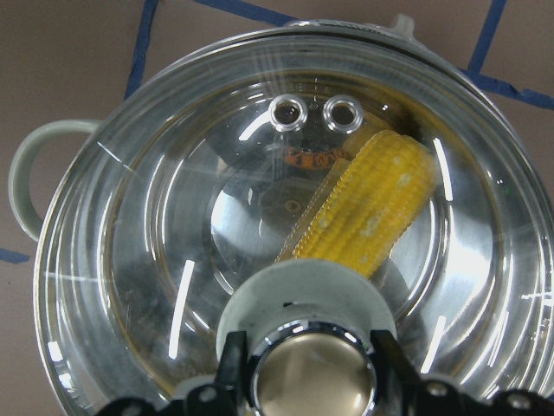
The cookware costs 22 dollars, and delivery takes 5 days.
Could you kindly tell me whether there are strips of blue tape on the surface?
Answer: Yes, there are.
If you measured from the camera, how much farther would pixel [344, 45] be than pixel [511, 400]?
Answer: 3.0 in
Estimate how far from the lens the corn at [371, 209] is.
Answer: 8.5 in
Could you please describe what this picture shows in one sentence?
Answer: A gripper is positioned over the knob of a clear lid on a shiny metal pot, with a yellow corn cob visible inside.
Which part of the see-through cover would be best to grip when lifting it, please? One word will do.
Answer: Knob
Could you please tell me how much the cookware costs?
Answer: It costs 22 dollars.
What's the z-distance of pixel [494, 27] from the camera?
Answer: 11.5 in
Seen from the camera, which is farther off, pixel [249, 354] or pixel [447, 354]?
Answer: Pixel [447, 354]
